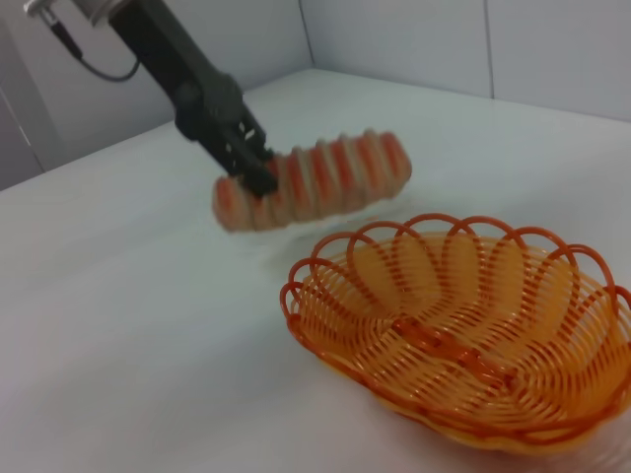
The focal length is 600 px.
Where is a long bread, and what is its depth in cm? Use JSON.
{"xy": [315, 177], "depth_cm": 43.7}
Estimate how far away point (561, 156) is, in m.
0.518
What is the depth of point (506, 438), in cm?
23.6
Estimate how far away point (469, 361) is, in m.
0.316
